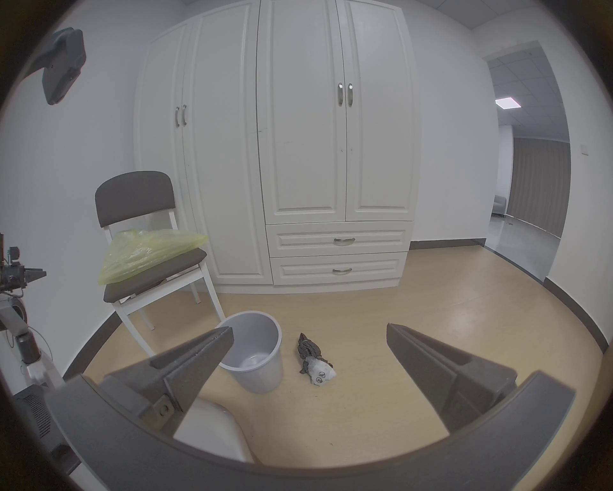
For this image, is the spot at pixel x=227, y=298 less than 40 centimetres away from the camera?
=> no
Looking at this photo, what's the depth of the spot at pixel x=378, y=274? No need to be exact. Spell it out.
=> ninety-four centimetres
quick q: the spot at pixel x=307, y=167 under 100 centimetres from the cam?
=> yes
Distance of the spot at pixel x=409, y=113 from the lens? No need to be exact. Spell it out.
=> fifty-nine centimetres
